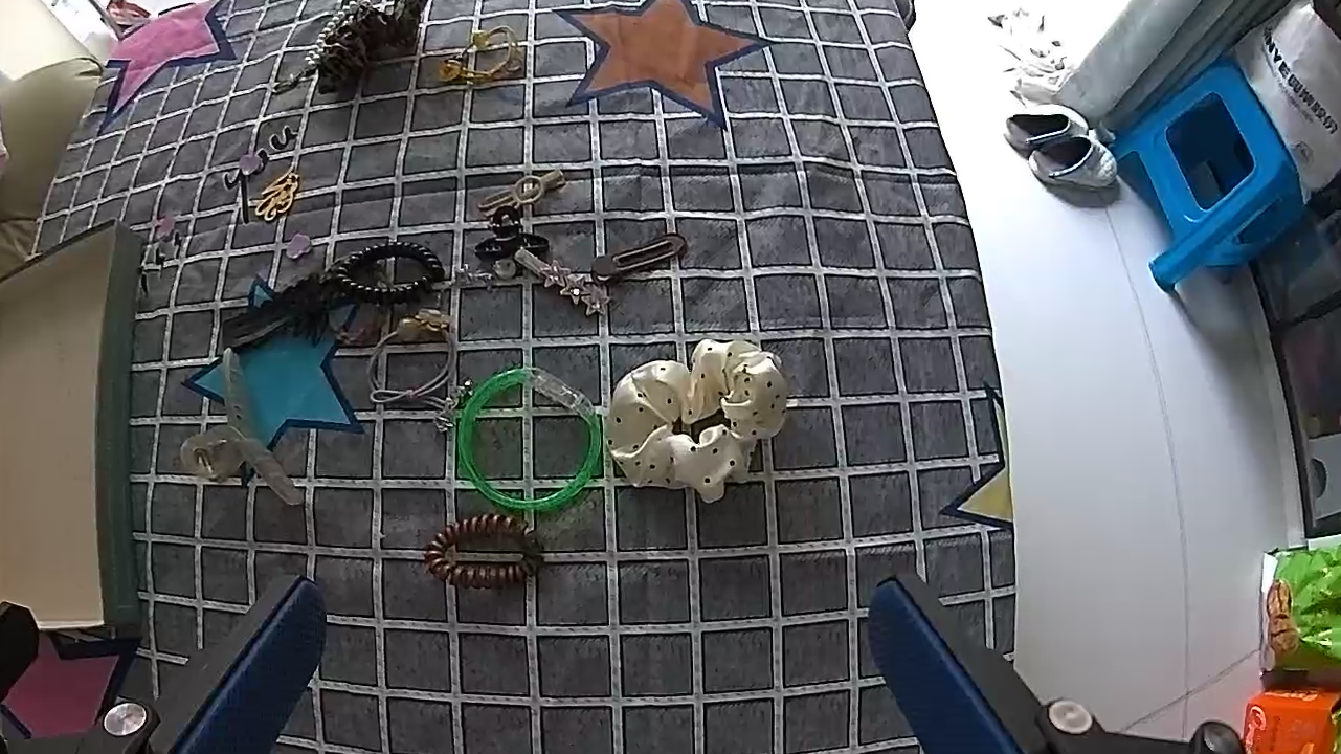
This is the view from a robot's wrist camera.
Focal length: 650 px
### Estimate depth: the cream dotted fabric scrunchie. [cm]
roughly 33.0 cm

### From this photo, how wide is the cream dotted fabric scrunchie? [cm]
roughly 8.6 cm

